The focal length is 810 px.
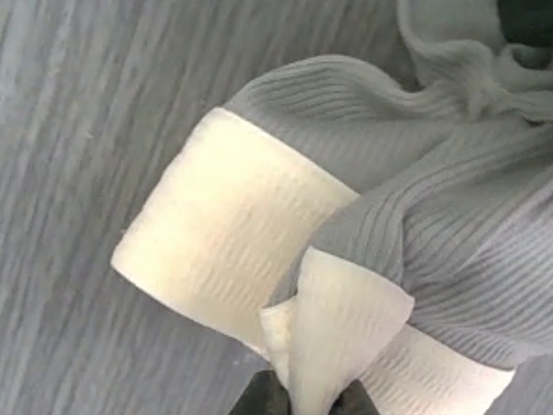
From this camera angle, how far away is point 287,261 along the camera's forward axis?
139mm

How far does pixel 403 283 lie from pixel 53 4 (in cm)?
7.7

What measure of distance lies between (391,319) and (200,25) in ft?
0.21

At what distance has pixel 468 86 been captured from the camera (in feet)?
0.52

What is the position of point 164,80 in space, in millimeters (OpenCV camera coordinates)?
(-21, -23, 155)

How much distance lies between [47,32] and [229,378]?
3.37 inches

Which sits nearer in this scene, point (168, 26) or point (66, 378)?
point (168, 26)

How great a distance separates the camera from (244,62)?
0.517 ft

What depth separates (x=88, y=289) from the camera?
0.550 feet

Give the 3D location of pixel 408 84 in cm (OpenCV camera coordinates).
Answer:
(2.7, -2.5, 16.6)

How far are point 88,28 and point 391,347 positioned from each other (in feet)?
0.26

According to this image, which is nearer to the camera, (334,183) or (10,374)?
(334,183)

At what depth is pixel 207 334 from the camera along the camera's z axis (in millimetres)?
180

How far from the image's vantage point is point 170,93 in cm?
15.6

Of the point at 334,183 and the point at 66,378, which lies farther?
the point at 66,378

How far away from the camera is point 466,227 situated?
0.13 meters

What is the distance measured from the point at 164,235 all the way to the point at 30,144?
33 millimetres

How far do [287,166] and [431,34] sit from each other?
0.155 ft

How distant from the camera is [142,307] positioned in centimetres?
17.3

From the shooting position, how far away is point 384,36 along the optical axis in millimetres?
163

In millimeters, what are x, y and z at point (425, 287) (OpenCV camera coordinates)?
(25, 13, 132)
